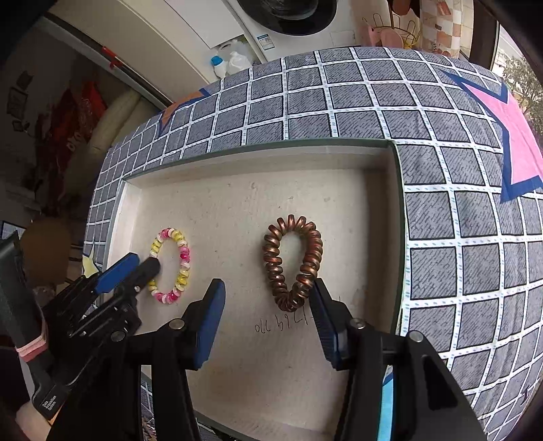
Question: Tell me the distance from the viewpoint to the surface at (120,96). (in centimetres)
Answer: 77.5 cm

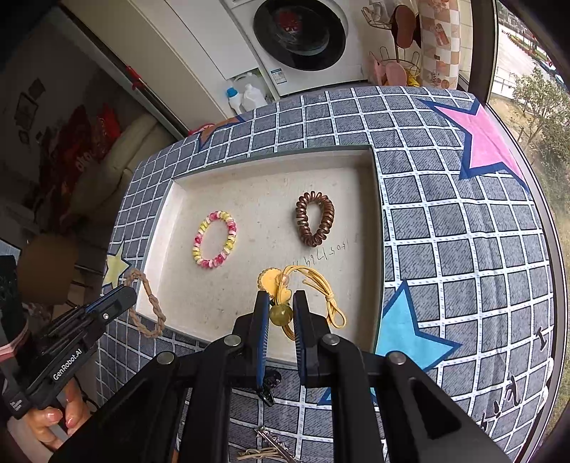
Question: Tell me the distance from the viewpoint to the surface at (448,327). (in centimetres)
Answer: 14.1 cm

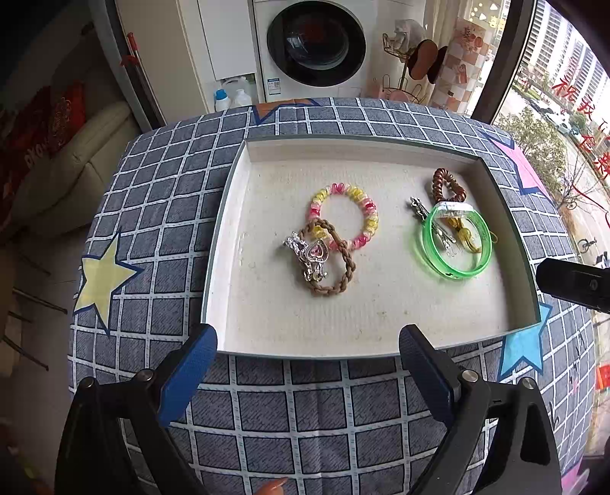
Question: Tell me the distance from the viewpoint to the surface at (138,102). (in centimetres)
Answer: 68.7 cm

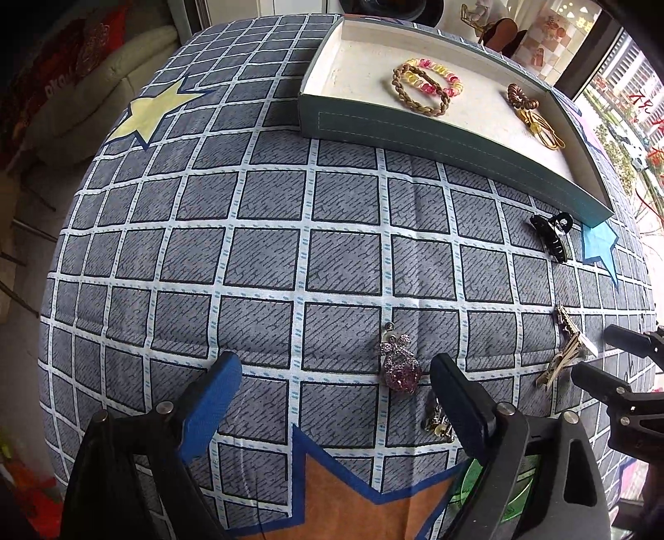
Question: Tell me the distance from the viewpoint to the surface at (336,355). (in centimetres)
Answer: 11.7 cm

